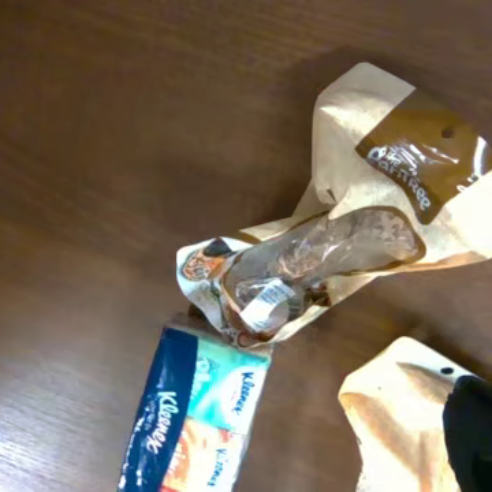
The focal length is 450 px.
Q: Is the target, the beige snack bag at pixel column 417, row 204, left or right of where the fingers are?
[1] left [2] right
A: 2
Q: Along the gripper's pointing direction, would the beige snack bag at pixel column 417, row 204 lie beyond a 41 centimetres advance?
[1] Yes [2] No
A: 2
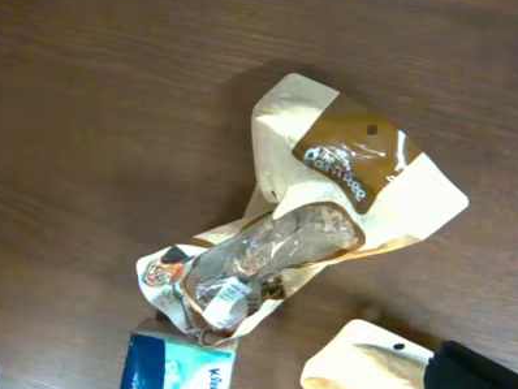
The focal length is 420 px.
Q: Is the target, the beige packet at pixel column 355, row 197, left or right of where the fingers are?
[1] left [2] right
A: 2
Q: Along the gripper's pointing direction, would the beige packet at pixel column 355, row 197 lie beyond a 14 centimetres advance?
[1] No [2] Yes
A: 2
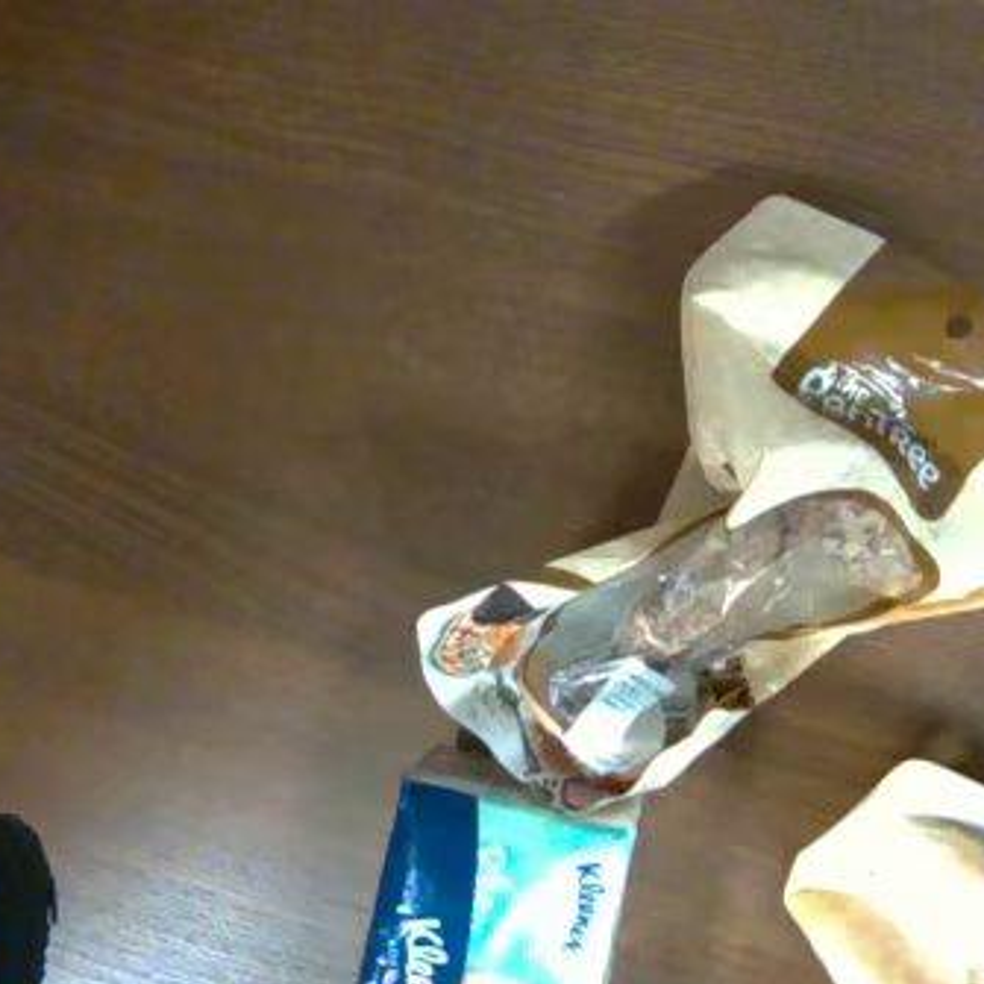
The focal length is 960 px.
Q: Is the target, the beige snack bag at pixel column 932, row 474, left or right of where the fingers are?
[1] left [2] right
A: 2
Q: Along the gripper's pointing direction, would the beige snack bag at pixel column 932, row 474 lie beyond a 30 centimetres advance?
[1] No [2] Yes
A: 1
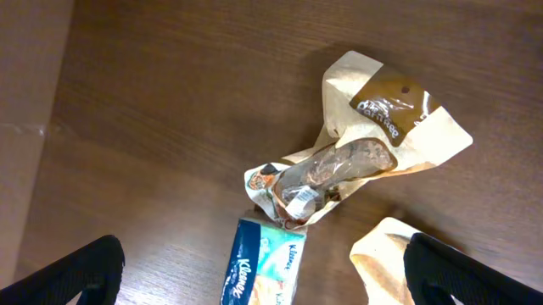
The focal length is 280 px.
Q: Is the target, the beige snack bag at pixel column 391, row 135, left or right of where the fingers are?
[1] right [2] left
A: 1
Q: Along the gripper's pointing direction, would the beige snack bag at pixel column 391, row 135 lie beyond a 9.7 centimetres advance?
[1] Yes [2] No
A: 1
